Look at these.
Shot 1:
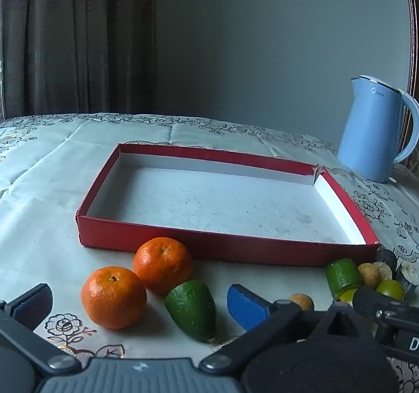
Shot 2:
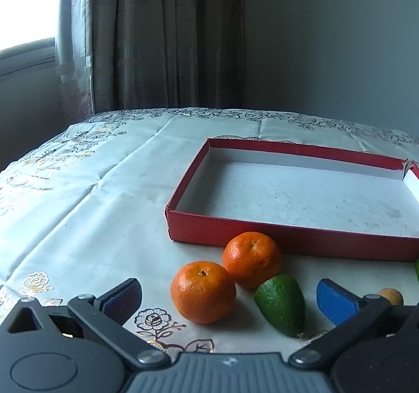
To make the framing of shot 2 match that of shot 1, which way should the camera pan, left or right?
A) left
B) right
B) right
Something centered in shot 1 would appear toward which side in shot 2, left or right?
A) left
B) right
B) right
